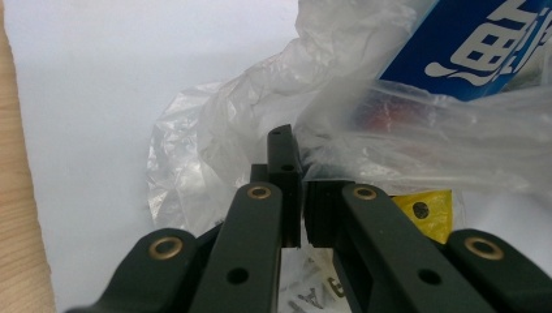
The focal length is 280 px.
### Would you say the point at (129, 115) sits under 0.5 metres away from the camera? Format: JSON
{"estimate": true}

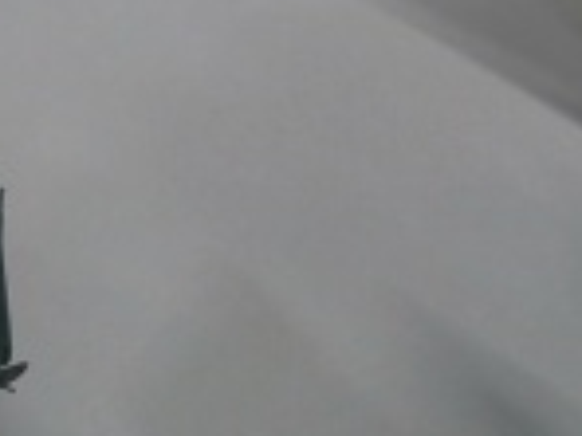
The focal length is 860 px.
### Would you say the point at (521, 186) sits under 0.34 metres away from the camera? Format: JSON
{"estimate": true}

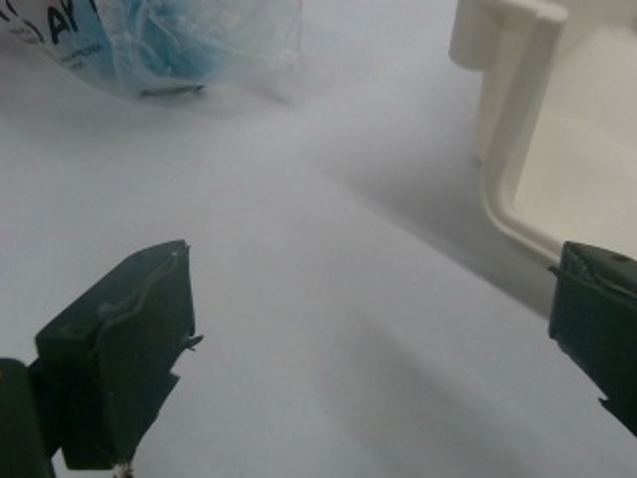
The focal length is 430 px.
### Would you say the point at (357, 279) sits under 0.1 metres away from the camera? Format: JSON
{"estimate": false}

